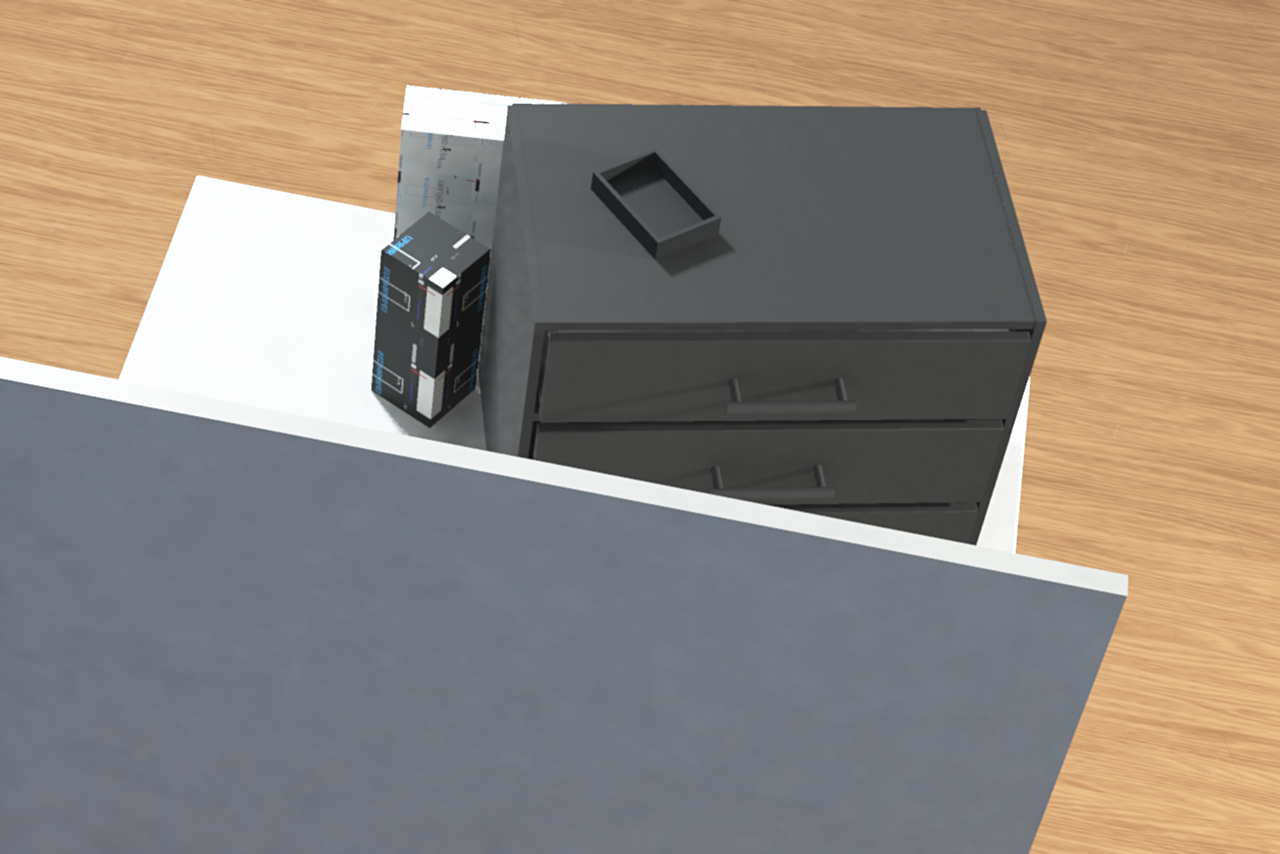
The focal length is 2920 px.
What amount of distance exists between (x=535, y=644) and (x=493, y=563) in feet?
0.318

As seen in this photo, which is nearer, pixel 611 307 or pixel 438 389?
pixel 611 307

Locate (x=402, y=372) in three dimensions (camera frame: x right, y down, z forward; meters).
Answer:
(-0.227, -0.052, 2.791)

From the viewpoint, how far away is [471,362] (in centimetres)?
281.7

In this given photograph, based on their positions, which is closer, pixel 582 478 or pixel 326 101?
pixel 582 478

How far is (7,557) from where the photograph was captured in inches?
90.99

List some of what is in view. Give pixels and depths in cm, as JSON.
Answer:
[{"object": "box", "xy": [429, 318], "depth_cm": 271.5}]

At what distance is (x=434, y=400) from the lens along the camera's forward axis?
279.1cm

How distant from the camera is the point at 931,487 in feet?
8.676

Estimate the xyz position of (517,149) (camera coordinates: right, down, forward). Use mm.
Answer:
(-108, -245, 2581)

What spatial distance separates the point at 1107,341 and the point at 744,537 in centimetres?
203.4

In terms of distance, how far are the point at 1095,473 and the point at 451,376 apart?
4.548 feet

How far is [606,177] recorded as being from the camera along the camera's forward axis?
8.377 feet

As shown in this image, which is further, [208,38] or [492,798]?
[208,38]

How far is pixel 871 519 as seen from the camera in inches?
105.08

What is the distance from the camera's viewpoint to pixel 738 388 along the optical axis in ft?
8.200

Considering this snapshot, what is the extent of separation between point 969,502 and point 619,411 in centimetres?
37.0

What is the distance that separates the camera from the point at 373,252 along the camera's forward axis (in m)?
2.970
